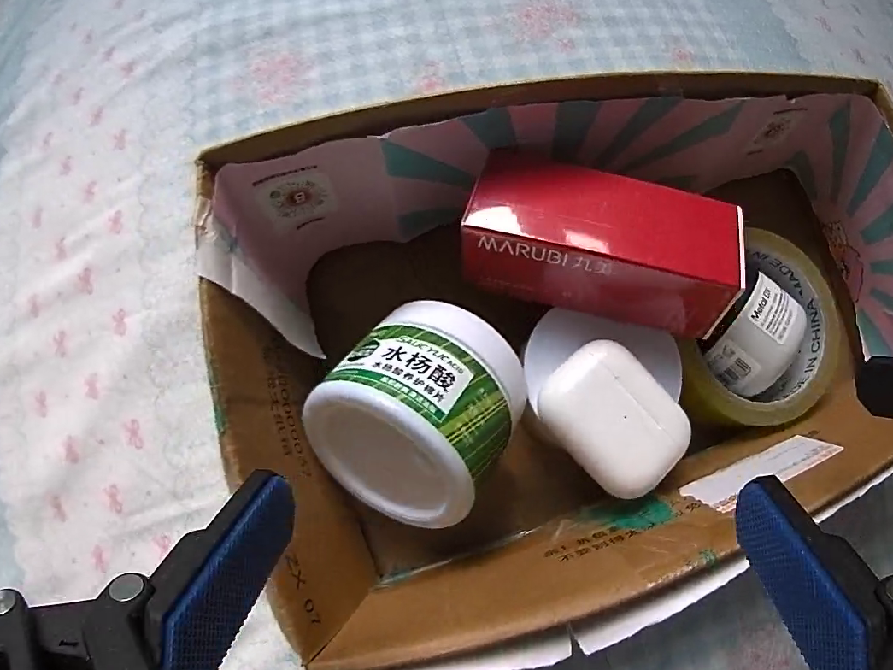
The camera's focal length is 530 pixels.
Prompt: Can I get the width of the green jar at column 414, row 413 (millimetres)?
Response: About 63 mm across.

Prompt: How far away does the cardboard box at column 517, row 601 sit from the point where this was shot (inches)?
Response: The depth is 5.9 in.

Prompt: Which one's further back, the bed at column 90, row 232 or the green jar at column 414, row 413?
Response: Probably the bed.

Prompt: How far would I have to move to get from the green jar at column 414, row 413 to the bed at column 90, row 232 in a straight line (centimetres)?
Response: Around 24.6 cm, point to point.

